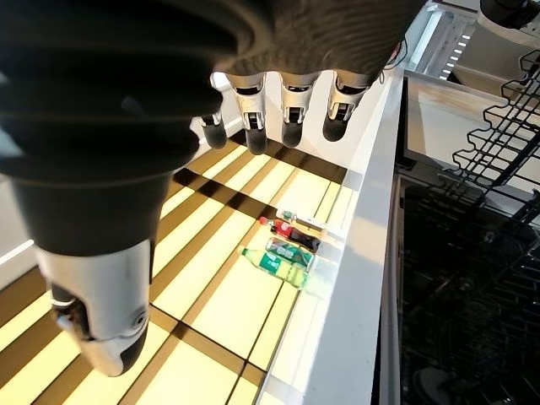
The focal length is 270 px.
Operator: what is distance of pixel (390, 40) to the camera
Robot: 65 millimeters from the camera.
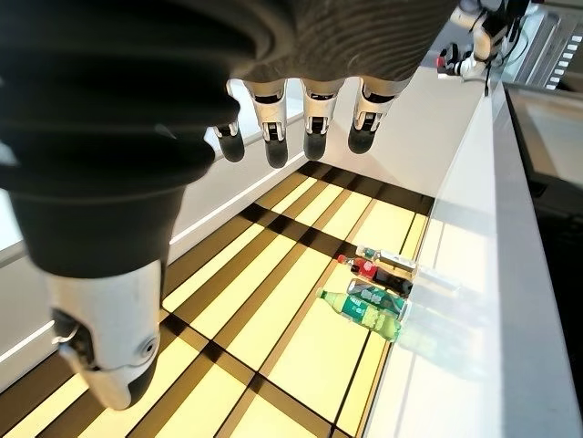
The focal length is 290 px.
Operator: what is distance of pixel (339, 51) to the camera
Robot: 72 millimeters from the camera.
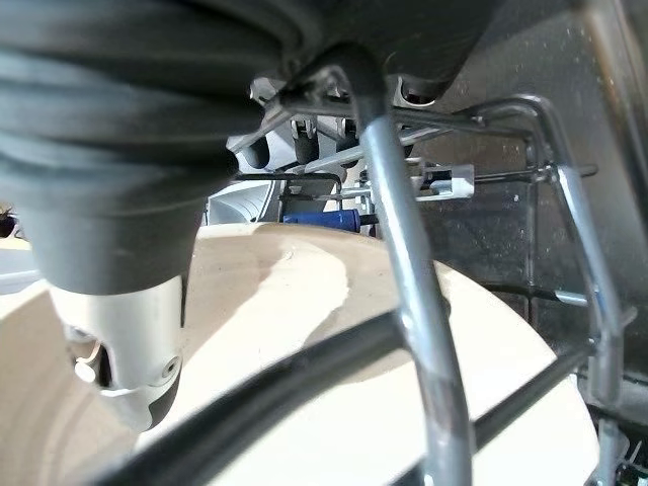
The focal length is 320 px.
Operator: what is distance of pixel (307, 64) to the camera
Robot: 54 millimeters from the camera.
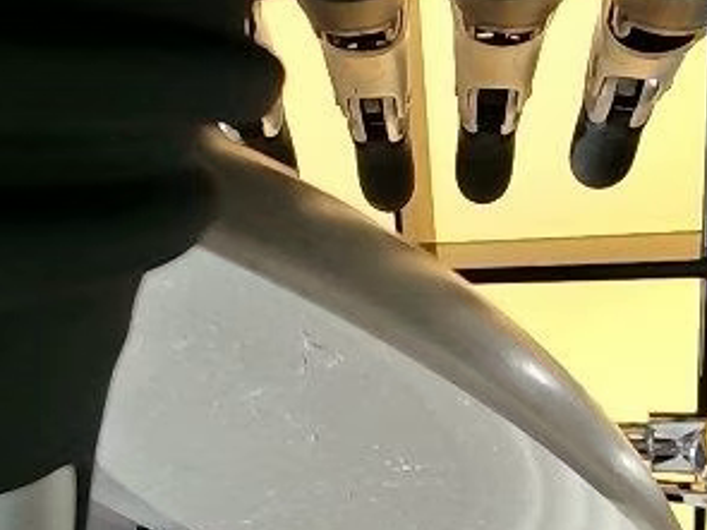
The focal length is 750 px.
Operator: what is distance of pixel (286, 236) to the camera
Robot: 87 millimeters from the camera.
